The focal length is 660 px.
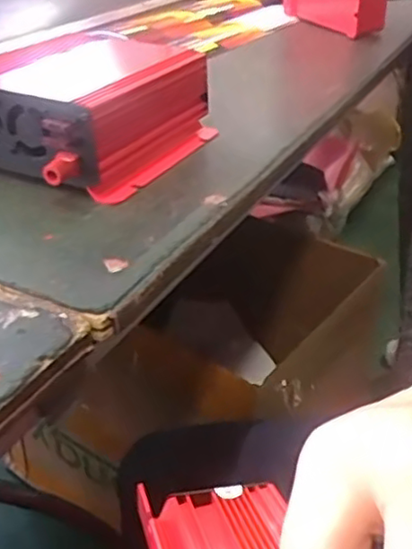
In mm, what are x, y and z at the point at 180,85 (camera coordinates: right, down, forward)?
(-19, -146, 507)

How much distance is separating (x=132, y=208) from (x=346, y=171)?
3.713 ft

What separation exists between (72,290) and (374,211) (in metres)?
1.554

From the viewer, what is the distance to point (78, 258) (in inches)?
14.95

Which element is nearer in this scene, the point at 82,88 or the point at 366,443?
the point at 366,443

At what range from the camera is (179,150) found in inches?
20.55

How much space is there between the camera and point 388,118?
57.49 inches

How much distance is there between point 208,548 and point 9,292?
167mm

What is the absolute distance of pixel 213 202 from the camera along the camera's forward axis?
44.8cm

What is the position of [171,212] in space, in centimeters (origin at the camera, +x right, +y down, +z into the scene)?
(-2.2, -4.1, 43.5)

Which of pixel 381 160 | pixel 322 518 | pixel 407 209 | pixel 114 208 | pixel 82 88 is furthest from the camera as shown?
pixel 381 160

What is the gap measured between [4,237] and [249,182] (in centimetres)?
17.7

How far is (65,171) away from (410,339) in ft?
2.574

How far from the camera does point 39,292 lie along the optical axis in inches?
13.89

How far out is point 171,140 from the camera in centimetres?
51.6

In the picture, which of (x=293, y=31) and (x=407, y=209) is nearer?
(x=293, y=31)

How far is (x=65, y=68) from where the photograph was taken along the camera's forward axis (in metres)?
0.536

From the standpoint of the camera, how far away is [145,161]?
0.487 metres

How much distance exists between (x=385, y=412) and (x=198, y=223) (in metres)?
0.226

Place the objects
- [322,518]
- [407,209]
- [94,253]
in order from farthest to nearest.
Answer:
[407,209]
[94,253]
[322,518]

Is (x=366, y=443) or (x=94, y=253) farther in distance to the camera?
(x=94, y=253)

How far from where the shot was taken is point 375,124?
1.452m

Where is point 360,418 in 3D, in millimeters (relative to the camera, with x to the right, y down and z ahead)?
(53, 49, 225)
